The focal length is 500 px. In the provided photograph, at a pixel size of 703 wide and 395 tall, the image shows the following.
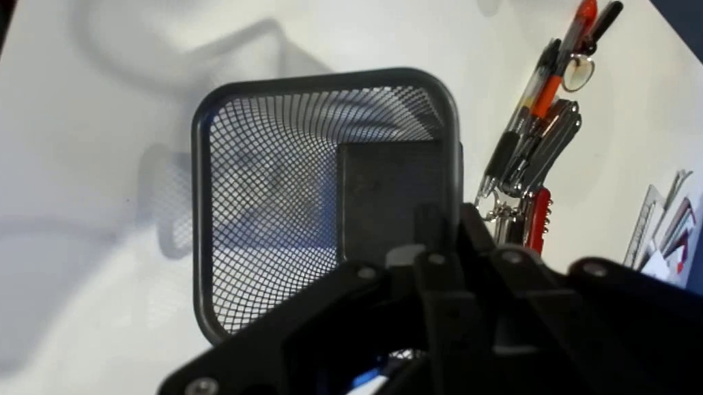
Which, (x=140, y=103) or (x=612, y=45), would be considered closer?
(x=140, y=103)

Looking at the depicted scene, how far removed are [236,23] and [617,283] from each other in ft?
0.663

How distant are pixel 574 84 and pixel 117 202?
14.21 inches

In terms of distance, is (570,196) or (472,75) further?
(570,196)

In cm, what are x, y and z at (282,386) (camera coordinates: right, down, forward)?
(-1.2, 3.3, 8.9)

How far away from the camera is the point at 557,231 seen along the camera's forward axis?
441mm

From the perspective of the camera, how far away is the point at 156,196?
23.3cm

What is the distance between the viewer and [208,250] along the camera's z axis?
8.94 inches

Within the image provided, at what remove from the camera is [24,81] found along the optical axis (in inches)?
7.70

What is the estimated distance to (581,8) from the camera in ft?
1.333

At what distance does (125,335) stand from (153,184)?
0.236ft

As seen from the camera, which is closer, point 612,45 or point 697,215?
point 612,45

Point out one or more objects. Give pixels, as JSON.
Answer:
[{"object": "grey mesh basket", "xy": [202, 207]}]

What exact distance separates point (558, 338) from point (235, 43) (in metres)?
0.206

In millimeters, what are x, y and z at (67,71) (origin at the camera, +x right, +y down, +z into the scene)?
(-115, -52, 203)

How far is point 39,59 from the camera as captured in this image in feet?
0.646

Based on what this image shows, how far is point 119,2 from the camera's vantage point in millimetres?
210

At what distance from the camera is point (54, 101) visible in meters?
0.203
